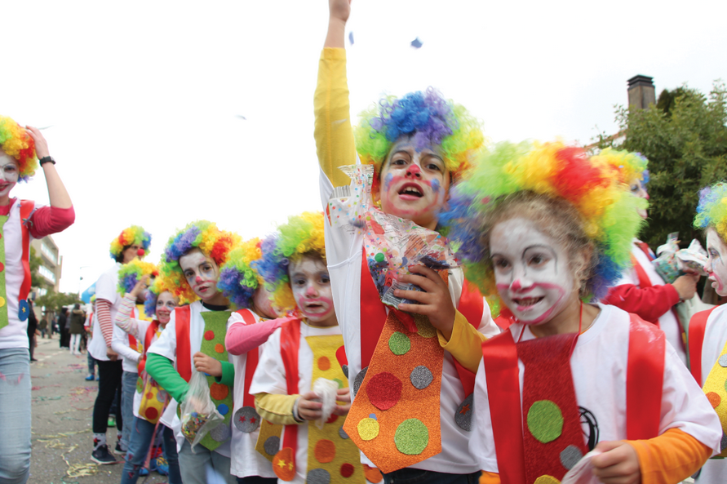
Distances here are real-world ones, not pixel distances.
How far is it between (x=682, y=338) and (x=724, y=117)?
1243cm

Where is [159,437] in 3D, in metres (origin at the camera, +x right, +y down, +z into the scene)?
(-1.65, 1.59, 4.71)

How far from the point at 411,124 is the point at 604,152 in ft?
2.90

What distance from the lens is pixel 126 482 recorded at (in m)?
4.07

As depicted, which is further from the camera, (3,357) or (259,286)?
(259,286)

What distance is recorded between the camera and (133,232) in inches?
268

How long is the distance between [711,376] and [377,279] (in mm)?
1576

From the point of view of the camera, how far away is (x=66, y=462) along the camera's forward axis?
5.63 meters

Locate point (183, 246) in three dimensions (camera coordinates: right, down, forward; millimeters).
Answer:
(-1306, 29, 4185)

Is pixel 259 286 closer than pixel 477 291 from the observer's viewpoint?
No

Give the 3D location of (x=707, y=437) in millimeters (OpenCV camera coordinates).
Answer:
(866, 494, 1485)

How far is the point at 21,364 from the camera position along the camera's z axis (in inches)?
127

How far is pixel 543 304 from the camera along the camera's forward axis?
1.64 m

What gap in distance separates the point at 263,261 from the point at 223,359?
84 centimetres

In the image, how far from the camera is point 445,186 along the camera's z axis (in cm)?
217

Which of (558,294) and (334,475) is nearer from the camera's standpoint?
(558,294)

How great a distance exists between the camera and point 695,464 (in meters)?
1.47

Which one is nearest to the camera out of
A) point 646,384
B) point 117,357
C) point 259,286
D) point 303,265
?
point 646,384

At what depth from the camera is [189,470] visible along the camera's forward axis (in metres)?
3.37

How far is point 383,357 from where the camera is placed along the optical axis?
1.84 metres

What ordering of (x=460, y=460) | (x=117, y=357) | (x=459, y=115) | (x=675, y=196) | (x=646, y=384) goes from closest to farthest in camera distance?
1. (x=646, y=384)
2. (x=460, y=460)
3. (x=459, y=115)
4. (x=117, y=357)
5. (x=675, y=196)

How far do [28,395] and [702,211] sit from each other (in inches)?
142

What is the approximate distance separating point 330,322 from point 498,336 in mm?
1357
